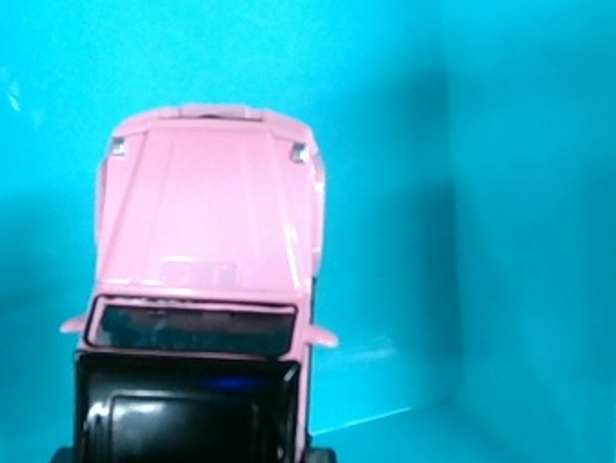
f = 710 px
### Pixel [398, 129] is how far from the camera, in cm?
30.8 cm.

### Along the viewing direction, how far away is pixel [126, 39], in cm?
26.6 cm.

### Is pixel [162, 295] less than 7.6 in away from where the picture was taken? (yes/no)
Yes.

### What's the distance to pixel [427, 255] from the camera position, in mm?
328 mm.

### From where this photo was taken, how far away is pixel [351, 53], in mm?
293 mm.

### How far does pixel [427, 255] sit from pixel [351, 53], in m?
0.098 m.

